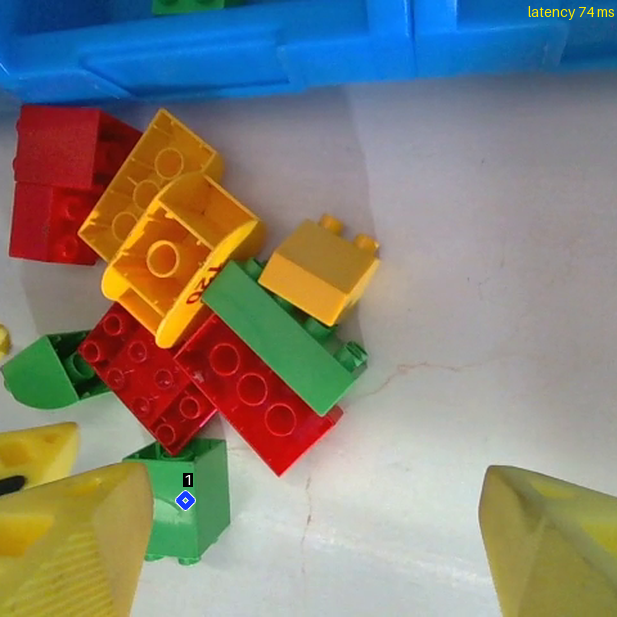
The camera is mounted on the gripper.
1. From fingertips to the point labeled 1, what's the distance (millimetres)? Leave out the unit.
119
